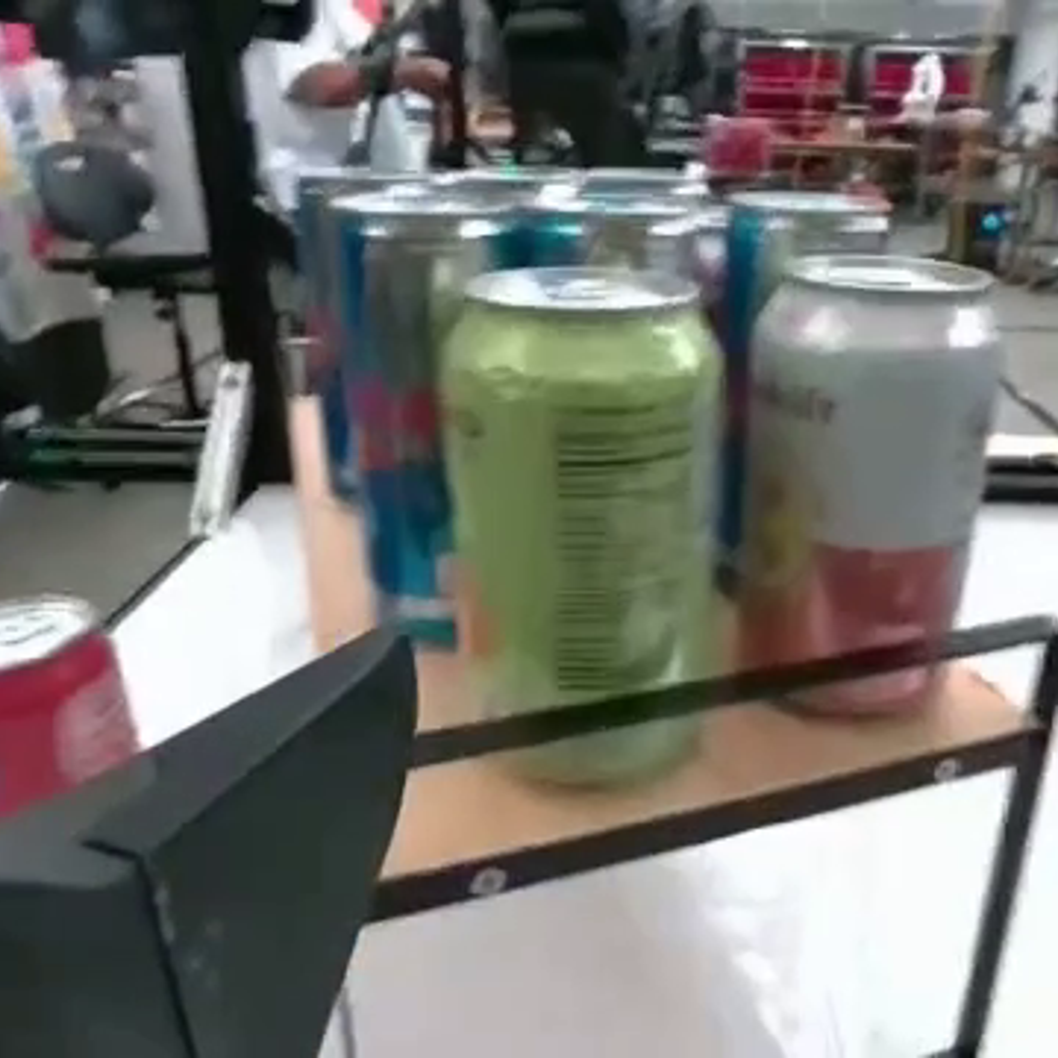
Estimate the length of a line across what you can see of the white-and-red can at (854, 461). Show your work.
Real size ~ 6.3 cm
Endpoints: (746, 455), (987, 469)
Size in pixels = sqrt((987 - 746)**2 + (469 - 455)**2) = 241 px
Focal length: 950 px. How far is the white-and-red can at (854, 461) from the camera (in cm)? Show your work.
Depth = focal length * real size / size in pixels = 950 * 6.3 / 241 = 24.8 cm
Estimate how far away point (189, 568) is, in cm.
66.3
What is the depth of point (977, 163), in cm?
523.1
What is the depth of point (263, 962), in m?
0.071
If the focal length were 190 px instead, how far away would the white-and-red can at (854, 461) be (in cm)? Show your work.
Depth = focal length * real size / size in pixels = 190 * 6.3 / 241 = 5.0 cm
